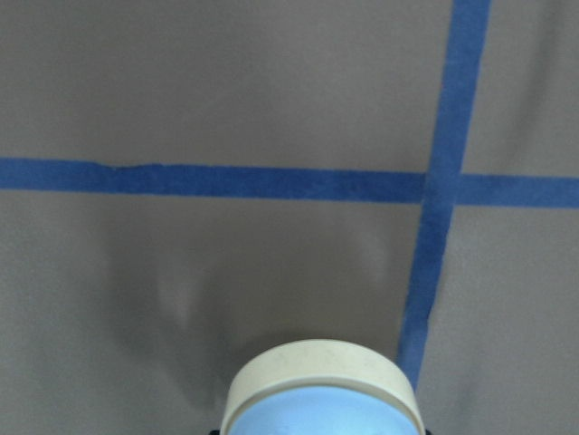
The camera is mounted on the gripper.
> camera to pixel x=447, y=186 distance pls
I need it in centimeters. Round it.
13 centimetres
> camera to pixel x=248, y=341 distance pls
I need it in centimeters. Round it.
15 centimetres
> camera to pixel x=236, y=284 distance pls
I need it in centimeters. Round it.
14 centimetres
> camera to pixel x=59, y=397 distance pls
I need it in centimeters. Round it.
16 centimetres
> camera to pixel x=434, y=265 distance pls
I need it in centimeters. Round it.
14 centimetres
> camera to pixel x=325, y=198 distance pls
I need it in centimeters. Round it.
13 centimetres
